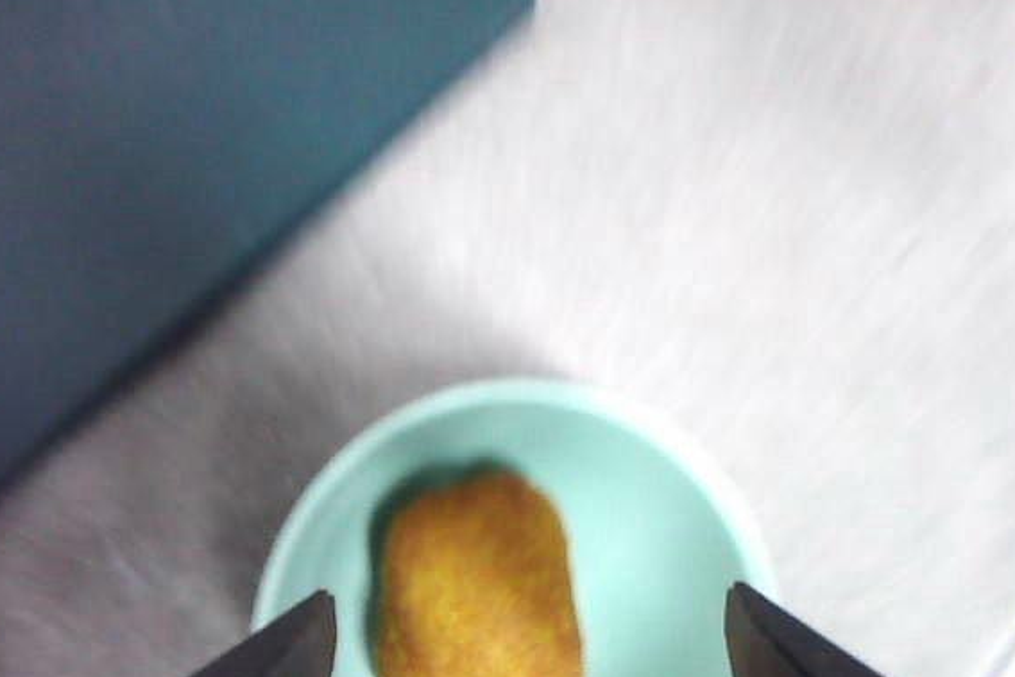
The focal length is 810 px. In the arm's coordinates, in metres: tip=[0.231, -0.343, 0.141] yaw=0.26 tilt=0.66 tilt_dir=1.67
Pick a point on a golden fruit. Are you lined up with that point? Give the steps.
Golden fruit: pixel (478, 609)
Going straight down, the gripper lands at: (501, 628)
Error right in the image ≈ -0.005 m
Error up in the image ≈ 0.004 m
Image right, in the arm's axes = (cos(yaw), sin(yaw)) = (cos(0.26), sin(0.26)) = (0.966, 0.257)
Image up, in the arm's axes = (-sin(yaw), cos(yaw)) = (-0.257, 0.966)
Move = error right × image right + error up × image up = -0.005 × (0.966, 0.257) + 0.004 × (-0.257, 0.966) = (-0.006, 0.003) m
New position = tip + move = (0.231, -0.343) + (-0.006, 0.003) = (0.225, -0.340) m
Distance to move = √((-0.006)² + 0.003²) = 0.007 m
Lined up (within 0.02 m)? 0.007 < 0.02, so yes
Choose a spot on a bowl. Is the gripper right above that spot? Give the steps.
Bowl: pixel (665, 448)
Going straight down, the gripper lands at: (501, 628)
Error right in the image ≈ 0.042 m
Error up in the image ≈ 0.045 m
Image right, in the arm's axes = (cos(yaw), sin(yaw)) = (cos(0.26), sin(0.26)) = (0.966, 0.257)
Image up, in the arm's axes = (-sin(yaw), cos(yaw)) = (-0.257, 0.966)
Move = error right × image right + error up × image up = 0.042 × (0.966, 0.257) + 0.045 × (-0.257, 0.966) = (0.029, 0.054) m
New position = tip + move = (0.231, -0.343) + (0.029, 0.054) = (0.260, -0.289) m
Distance to move = √(0.029² + 0.054²) = 0.061 m
Lined up (within 0.02 m)? 0.061 ≥ 0.02, so no
